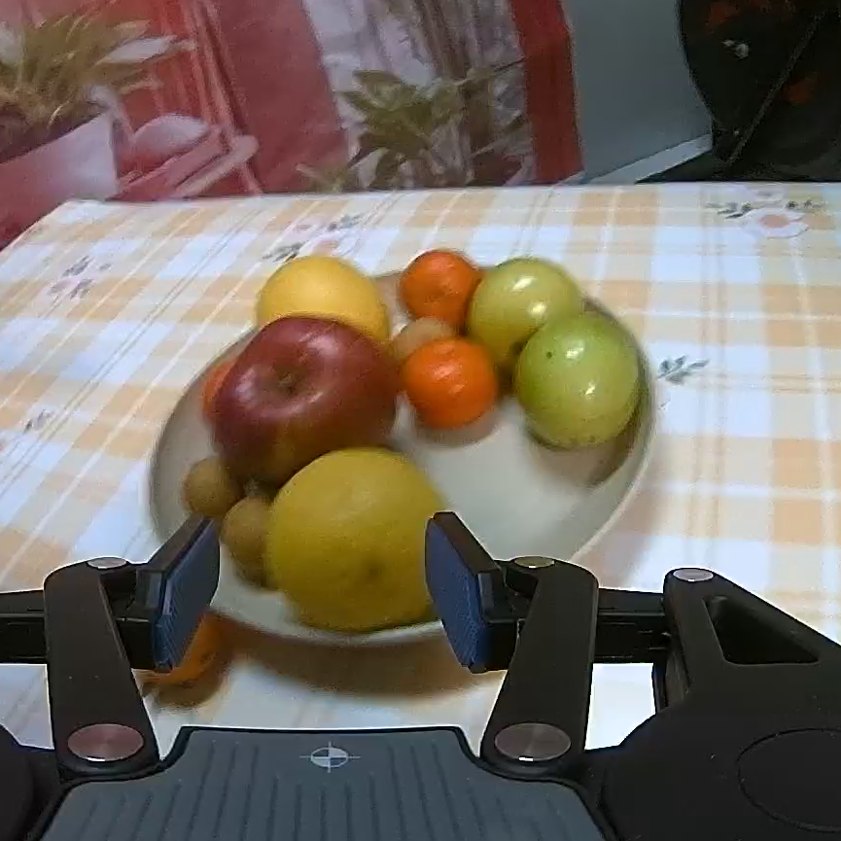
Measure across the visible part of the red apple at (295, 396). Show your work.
Actual span: about 6.8 cm
Edges: (212, 431), (391, 356)
Span in pixels = sqrt((391 - 212)^2 + (431 - 356)^2) = 194 px
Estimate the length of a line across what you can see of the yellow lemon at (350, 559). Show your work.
Actual span: about 5.3 cm
Edges: (343, 632), (361, 449)
Span in pixels = sqrt((361 - 343)^2 + (632 - 449)^2) = 184 px
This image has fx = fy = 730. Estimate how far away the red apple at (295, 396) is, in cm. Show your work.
Distance = focal length * actual span / span in pixels = 730 * 6.8 / 194 = 25.6 cm
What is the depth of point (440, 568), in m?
0.119
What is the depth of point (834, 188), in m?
0.346
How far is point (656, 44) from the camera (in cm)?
129.7
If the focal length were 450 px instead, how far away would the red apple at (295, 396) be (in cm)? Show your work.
Distance = focal length * actual span / span in pixels = 450 * 6.8 / 194 = 15.8 cm
